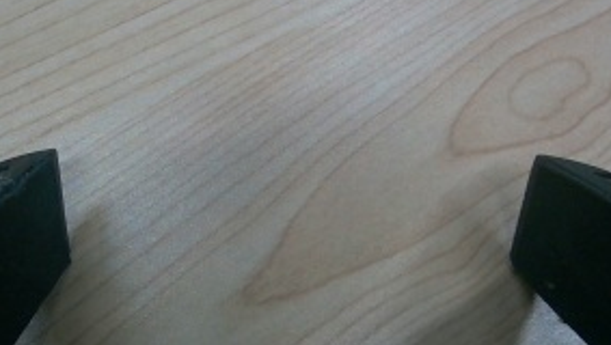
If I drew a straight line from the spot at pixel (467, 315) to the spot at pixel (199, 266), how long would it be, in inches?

~2.1 inches.

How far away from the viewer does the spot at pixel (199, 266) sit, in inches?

~3.7 inches.

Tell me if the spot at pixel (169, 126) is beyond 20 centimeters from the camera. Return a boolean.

False

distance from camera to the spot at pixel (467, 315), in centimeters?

~9.8 centimeters.

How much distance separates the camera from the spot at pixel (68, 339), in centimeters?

~8.6 centimeters.

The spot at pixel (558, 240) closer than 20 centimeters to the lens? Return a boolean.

True

